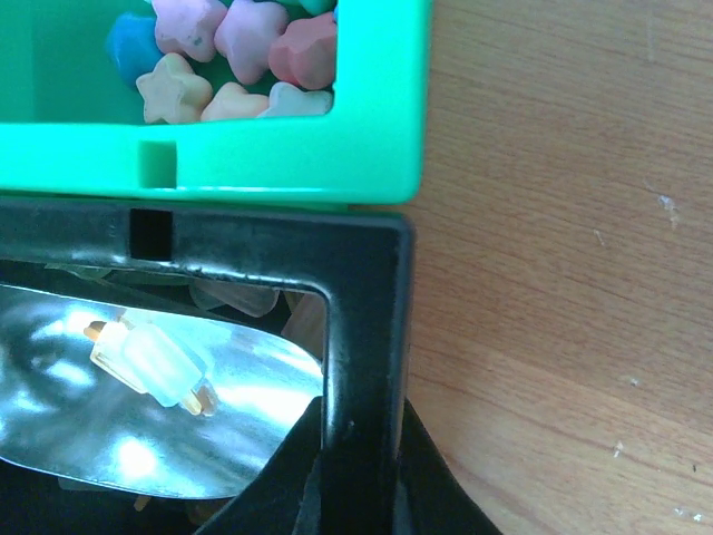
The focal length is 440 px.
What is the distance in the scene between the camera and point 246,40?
0.119 m

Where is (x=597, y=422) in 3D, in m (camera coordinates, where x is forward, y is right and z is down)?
(0.120, 0.067, 0.044)

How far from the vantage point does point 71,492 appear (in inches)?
6.37

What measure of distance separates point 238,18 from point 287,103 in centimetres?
2.9

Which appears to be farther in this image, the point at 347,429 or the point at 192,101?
the point at 192,101

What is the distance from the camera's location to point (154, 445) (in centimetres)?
12.9

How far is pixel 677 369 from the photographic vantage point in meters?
0.114

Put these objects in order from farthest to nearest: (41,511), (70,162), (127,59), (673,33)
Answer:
(41,511), (127,59), (673,33), (70,162)

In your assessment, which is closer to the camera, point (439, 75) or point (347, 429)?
point (347, 429)

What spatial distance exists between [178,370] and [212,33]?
3.85 inches

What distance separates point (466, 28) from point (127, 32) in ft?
0.331

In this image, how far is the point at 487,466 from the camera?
130 millimetres

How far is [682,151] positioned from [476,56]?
0.193 ft

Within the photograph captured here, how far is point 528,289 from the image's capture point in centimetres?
12.3

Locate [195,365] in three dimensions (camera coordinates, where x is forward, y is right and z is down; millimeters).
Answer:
(127, -47, 29)

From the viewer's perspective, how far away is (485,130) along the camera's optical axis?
0.402 ft

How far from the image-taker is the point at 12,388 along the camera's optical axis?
5.29 inches

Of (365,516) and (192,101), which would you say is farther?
(192,101)

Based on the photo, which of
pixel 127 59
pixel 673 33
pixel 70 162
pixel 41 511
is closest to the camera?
pixel 70 162

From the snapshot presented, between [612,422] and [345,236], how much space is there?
0.351 feet

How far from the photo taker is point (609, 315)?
0.386 feet

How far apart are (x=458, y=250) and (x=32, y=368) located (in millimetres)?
137

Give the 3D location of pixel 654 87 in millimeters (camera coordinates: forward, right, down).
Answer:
(110, 76, -46)
